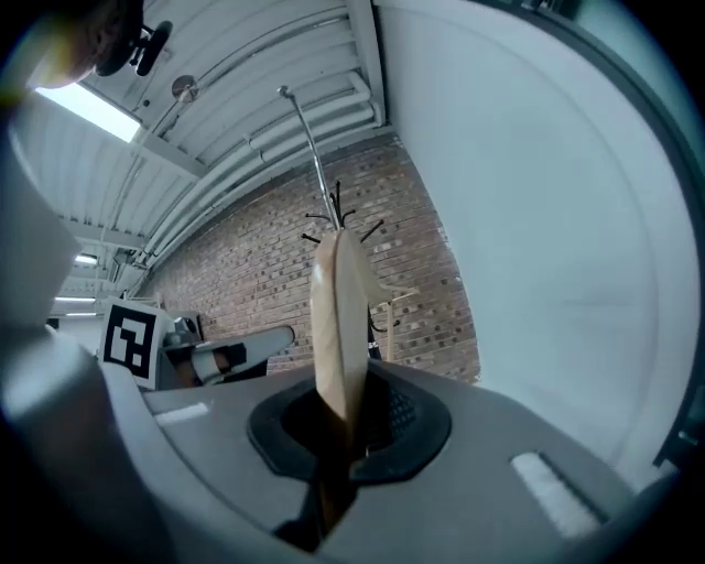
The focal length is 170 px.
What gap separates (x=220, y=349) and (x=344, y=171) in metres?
1.493

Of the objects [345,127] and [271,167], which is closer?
[345,127]

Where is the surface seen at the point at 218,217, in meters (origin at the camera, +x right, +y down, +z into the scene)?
(-1.580, -0.730, 1.515)

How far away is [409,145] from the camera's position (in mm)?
1063

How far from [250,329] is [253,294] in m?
0.330

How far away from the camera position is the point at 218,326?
142.5cm

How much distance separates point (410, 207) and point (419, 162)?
362 millimetres

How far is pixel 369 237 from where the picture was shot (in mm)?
1167

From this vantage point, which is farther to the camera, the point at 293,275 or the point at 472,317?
the point at 293,275

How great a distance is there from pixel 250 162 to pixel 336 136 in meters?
0.764

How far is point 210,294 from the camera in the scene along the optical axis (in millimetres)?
1467

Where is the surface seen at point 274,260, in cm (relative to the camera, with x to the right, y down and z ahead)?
(-68.9, -17.4, 131.3)

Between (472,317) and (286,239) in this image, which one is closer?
(472,317)

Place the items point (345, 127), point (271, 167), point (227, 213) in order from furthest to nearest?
point (227, 213) > point (271, 167) > point (345, 127)

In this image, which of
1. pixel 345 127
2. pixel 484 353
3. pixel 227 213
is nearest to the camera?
pixel 484 353

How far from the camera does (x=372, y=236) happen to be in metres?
1.163

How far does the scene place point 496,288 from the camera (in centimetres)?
65.9

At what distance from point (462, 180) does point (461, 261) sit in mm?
510

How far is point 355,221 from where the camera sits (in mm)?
1195

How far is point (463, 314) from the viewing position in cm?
101.3

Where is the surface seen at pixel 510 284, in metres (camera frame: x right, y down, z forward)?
(0.648, 0.015, 0.550)

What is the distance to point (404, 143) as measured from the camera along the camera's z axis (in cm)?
111.7

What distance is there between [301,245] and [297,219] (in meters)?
0.229
